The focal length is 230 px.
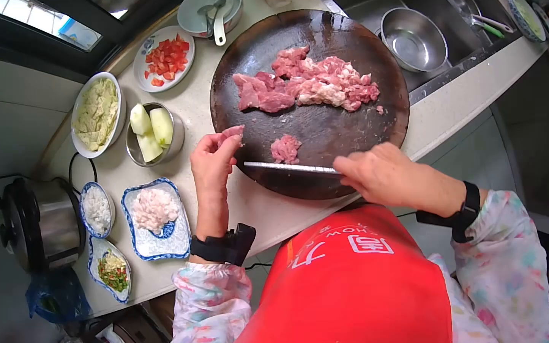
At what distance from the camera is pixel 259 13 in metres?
0.471

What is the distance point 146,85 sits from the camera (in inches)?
18.46

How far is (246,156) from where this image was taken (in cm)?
42.0

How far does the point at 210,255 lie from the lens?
29.7cm

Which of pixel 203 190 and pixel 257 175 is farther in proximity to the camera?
pixel 257 175

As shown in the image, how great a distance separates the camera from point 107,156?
0.525 meters

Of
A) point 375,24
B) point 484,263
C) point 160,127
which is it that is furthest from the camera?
point 375,24

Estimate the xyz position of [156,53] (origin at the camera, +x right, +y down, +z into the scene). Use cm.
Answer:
(-29.0, -29.3, 46.6)

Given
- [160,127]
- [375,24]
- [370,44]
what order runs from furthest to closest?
[375,24]
[160,127]
[370,44]

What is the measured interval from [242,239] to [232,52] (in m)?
0.360

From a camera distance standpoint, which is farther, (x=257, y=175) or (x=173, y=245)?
(x=173, y=245)

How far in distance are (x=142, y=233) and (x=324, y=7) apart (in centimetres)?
70.1

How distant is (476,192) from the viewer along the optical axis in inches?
7.96

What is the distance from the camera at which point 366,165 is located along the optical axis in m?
0.262

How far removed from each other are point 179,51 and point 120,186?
1.229 ft

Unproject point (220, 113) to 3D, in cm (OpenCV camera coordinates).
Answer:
(-10.5, -11.3, 43.2)

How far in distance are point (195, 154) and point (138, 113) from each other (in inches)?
8.50

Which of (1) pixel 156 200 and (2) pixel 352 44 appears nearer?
(2) pixel 352 44

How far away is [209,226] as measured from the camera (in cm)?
30.4

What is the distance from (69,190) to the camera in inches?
20.45

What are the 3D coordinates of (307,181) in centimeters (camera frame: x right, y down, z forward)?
(5.8, 1.8, 40.4)

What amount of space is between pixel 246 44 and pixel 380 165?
351 millimetres

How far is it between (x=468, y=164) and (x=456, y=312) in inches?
66.16
